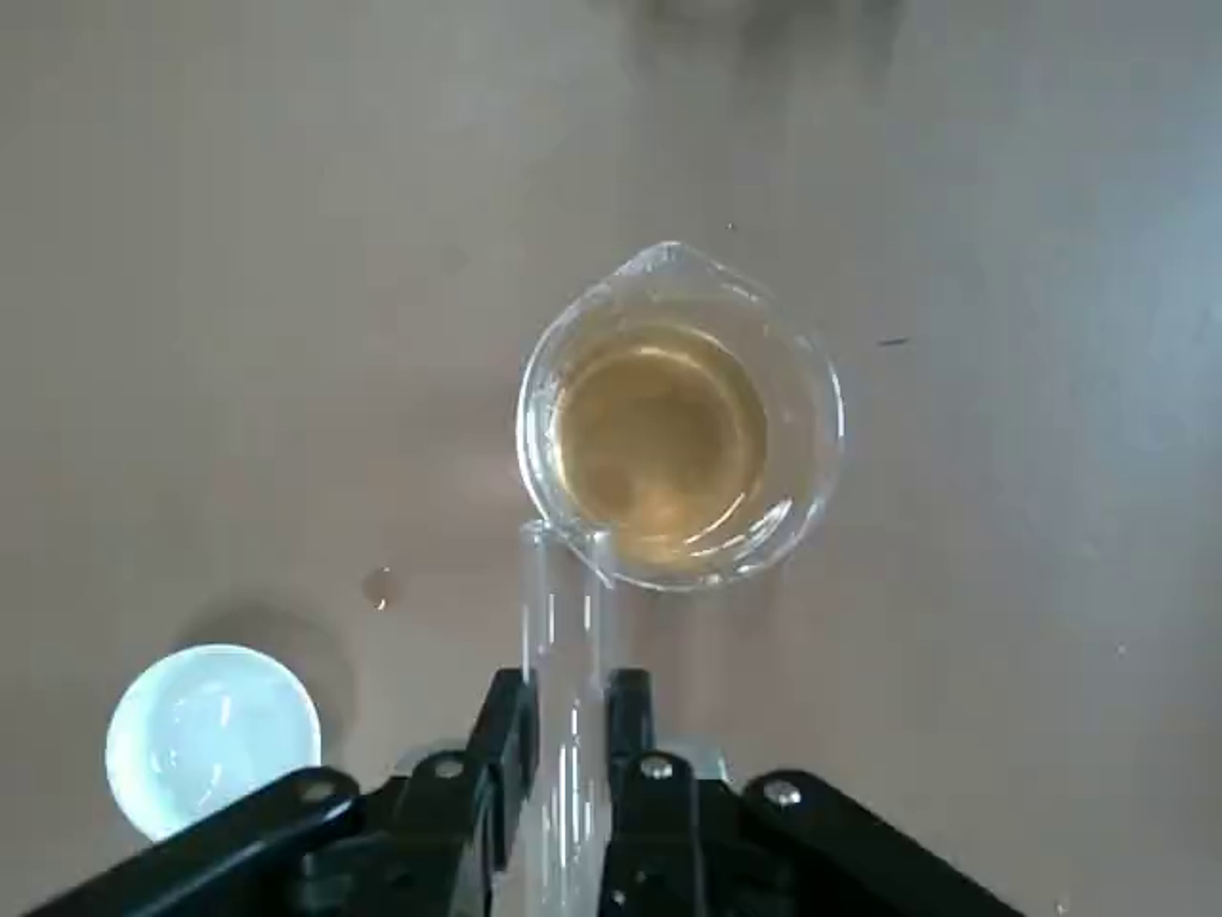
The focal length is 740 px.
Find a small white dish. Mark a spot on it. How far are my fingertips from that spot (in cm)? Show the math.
Where the fingertips would meet: at (575, 709), depth: about 15.6 cm
Small white dish: at (214, 721), depth: about 24.0 cm
Forward = object depth - fingertip depth = 24.0 - 15.6 = 8.4 cm
Right of the fingertips: about -12.2 cm
Down from the fingertips: about 3.2 cm
Distance = sqrt(forward^2 + right^2 + down^2) = sqrt(8.4^2 + (-12.2)^2 + 3.2^2) = 15.2 cm
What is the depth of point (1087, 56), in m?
0.288
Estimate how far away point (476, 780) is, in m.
0.108
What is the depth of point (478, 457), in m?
0.266
